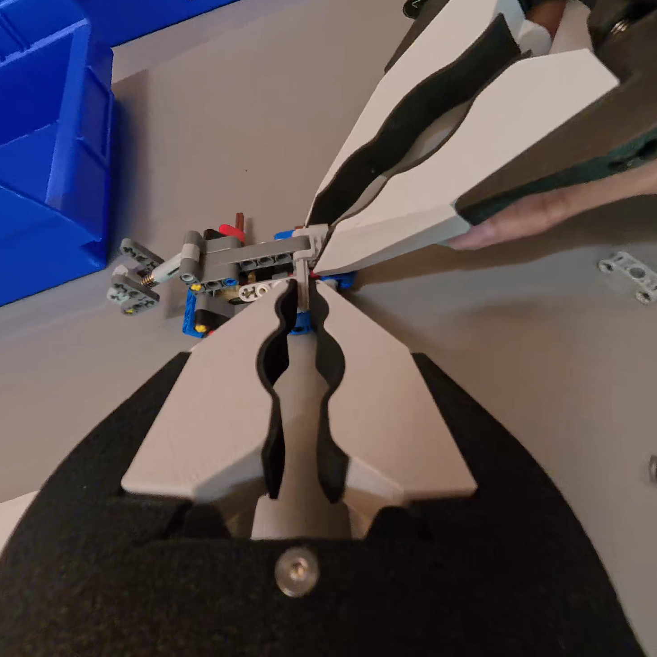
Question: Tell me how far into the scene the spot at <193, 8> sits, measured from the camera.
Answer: approx. 0.381 meters

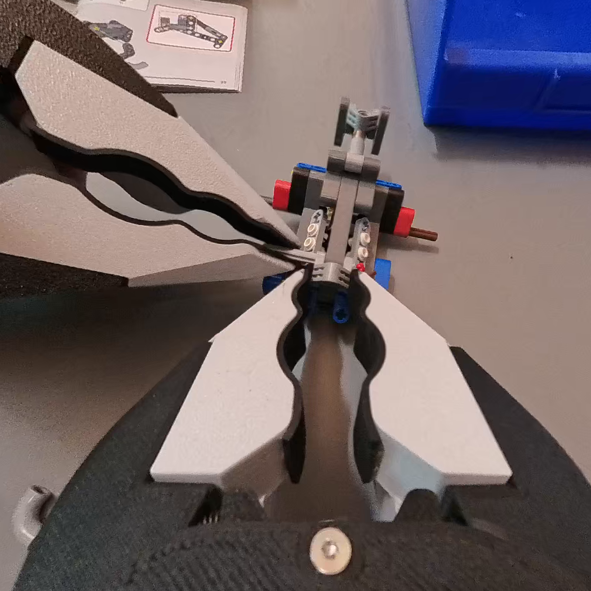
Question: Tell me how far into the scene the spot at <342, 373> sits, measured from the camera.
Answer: approx. 0.161 meters

